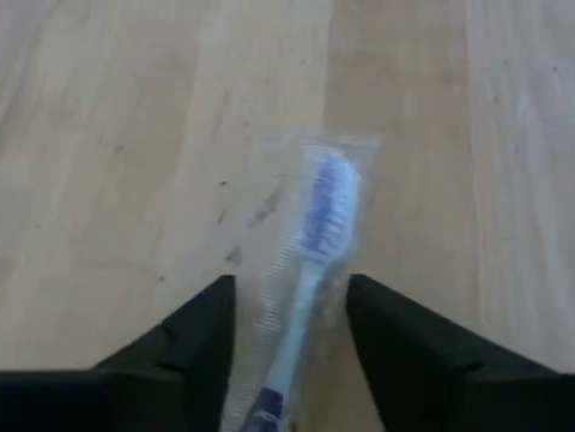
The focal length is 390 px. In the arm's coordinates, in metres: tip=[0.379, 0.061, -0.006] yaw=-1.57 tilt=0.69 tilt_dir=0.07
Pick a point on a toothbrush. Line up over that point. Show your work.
Toothbrush: at (327, 229)
Where the gripper would land: (290, 287)
Error right in the picture ≈ 0.011 m
Error up in the picture ≈ 0.016 m
Picture right, in the arm's axes = (cos(yaw), sin(yaw)) = (cos(-1.57), sin(-1.57)) = (0.001, -1.000)
Picture up, in the arm's axes = (-sin(yaw), cos(yaw)) = (1.000, 0.001)
Move = error right × picture right + error up × picture up = 0.011 × (0.001, -1.000) + 0.016 × (1.000, 0.001) = (0.016, -0.011) m
Target = tip + move = (0.379, 0.061) + (0.016, -0.011) = (0.395, 0.050) m
Length of the move = √(0.016² + (-0.011)²) = 0.019 m
Lined up before the move (within 0.02 m)? 0.019 < 0.02, so yes
